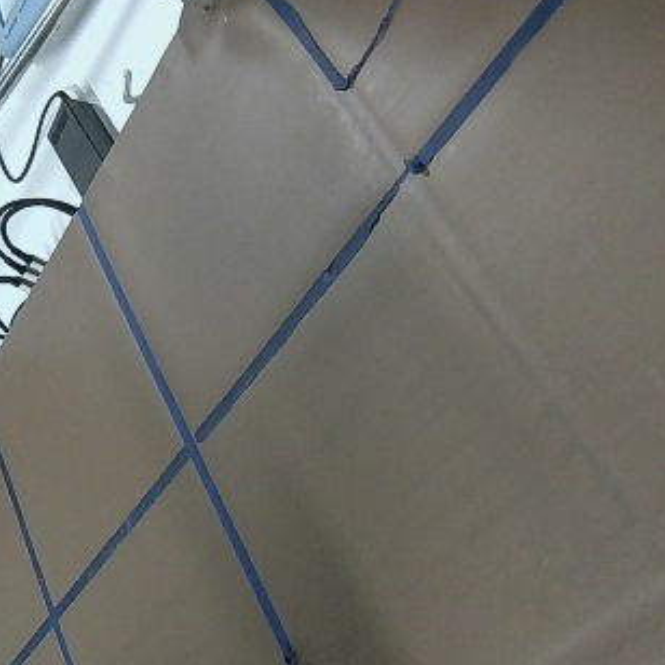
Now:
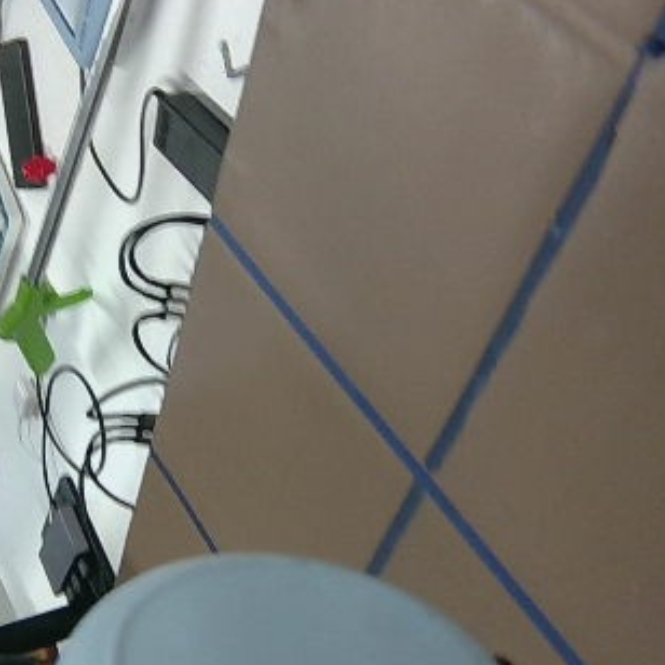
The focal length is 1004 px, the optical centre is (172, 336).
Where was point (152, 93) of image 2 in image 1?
[57, 95]
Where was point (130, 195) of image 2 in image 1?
[15, 174]
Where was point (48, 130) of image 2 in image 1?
out of view
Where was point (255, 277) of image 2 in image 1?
[104, 265]
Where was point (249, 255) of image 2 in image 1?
[103, 246]
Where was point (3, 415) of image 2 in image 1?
out of view
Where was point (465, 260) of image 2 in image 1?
[260, 286]
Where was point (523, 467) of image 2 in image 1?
[263, 450]
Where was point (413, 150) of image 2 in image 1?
[245, 194]
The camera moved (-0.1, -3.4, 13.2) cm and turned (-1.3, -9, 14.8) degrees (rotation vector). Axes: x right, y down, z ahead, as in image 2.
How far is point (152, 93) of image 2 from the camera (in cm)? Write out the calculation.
In image 1: (57, 95)
Lens distortion: small
Without the rotation = (57, 95) rotated by (1.3, 9, -14.8) degrees = (153, 91)
Parallax in y = 91 - 93 = -2 px, too small to triangulate
Depth ≈ 85.6 cm
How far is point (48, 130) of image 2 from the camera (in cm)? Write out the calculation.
In image 1: out of view, so can't triangulate
Depth ≈ 107.6 cm
